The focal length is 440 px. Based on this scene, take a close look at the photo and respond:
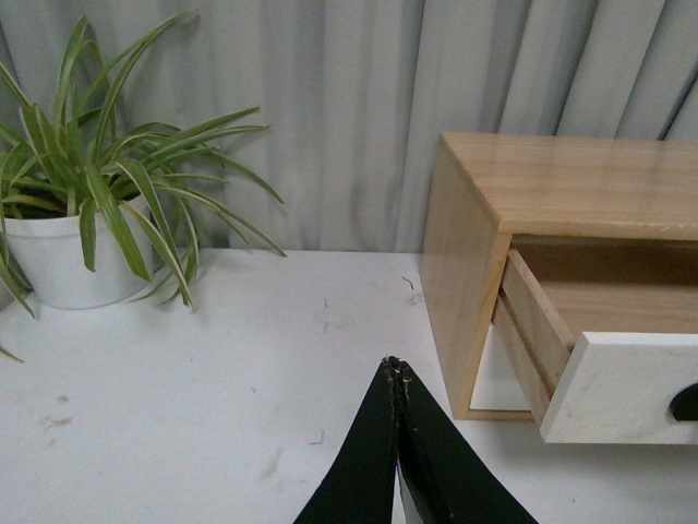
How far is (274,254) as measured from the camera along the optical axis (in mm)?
683

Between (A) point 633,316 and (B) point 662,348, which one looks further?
(A) point 633,316

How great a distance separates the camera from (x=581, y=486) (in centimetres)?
36.1

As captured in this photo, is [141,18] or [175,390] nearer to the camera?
[175,390]

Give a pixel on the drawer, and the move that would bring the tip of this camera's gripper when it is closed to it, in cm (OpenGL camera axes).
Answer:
(622, 383), offset (13.3, -3.9, -12.3)

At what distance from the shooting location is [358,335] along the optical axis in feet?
1.714

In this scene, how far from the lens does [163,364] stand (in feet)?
1.529

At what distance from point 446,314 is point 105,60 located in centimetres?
51.5

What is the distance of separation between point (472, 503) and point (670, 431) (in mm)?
254

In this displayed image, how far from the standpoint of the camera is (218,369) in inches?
18.26

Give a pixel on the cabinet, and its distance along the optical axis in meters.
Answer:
(464, 283), 0.393 meters

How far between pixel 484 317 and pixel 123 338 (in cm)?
39.8

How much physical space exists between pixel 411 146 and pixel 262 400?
0.373 metres

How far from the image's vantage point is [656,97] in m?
0.539

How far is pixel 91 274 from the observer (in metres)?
0.506

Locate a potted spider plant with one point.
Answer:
[65,257]

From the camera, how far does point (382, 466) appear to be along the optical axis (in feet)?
0.218

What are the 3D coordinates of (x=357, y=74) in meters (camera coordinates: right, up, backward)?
(0.010, 0.240, -0.539)

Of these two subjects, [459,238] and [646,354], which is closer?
[646,354]

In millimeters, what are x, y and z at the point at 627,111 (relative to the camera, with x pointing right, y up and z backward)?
(358, 201, -553)
